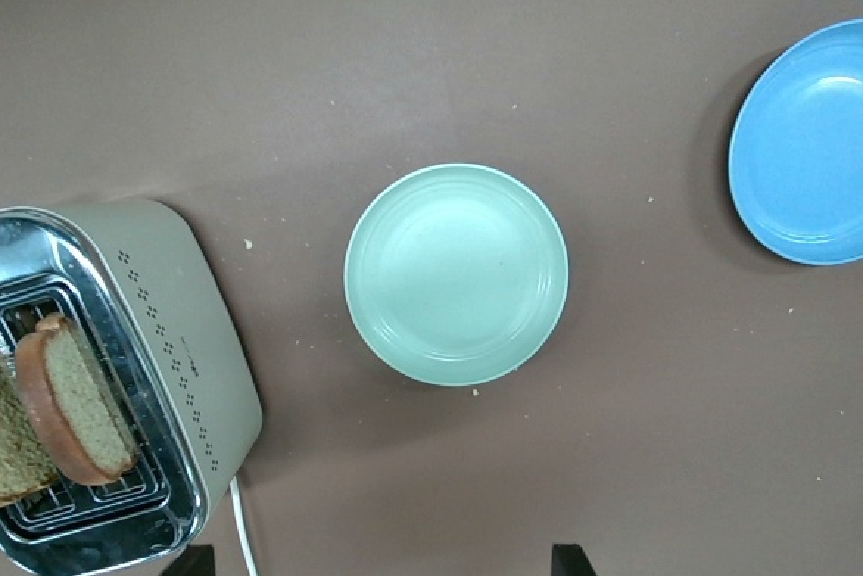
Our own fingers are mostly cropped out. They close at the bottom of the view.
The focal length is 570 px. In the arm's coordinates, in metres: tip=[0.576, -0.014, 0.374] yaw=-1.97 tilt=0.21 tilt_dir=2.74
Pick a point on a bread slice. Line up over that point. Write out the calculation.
Bread slice: pixel (78, 422)
Spot straight below the gripper: (409, 286)
Offset right in the image: about -0.191 m
Offset up in the image: about -0.033 m
Image right, in the arm's axes = (cos(yaw), sin(yaw)) = (cos(-1.97), sin(-1.97)) = (-0.389, -0.921)
Image up, in the arm's axes = (-sin(yaw), cos(yaw)) = (0.921, -0.389)
Move = offset right * image right + offset up * image up = -0.191 * (-0.389, -0.921) + (-0.033) * (0.921, -0.389) = (0.044, 0.189) m
Goal = tip + move = (0.576, -0.014) + (0.044, 0.189) = (0.620, 0.175) m
Distance to move = sqrt(0.044^2 + 0.189^2) = 0.194 m
Lined up before the move (within 0.02 m)? 0.194 >= 0.02, so no
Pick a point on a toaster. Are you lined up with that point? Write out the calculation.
Toaster: pixel (120, 267)
Spot straight below the gripper: (409, 286)
Offset right in the image: about -0.182 m
Offset up in the image: about 0.048 m
Image right, in the arm's axes = (cos(yaw), sin(yaw)) = (cos(-1.97), sin(-1.97)) = (-0.389, -0.921)
Image up, in the arm's axes = (-sin(yaw), cos(yaw)) = (0.921, -0.389)
Move = offset right * image right + offset up * image up = -0.182 * (-0.389, -0.921) + 0.048 * (0.921, -0.389) = (0.115, 0.149) m
Goal = tip + move = (0.576, -0.014) + (0.115, 0.149) = (0.691, 0.135) m
Distance to move = sqrt(0.115^2 + 0.149^2) = 0.188 m
Lined up (within 0.02 m)? 0.188 >= 0.02, so no
